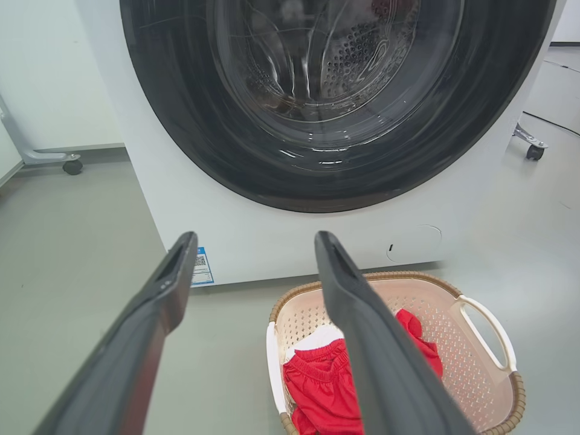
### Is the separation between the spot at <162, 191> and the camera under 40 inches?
Yes.

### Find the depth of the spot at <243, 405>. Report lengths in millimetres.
That's 470 millimetres.

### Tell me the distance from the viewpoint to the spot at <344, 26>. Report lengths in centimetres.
40.3 centimetres.

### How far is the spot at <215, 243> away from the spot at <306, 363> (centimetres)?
approx 26.4 centimetres

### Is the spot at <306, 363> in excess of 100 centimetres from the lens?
No.

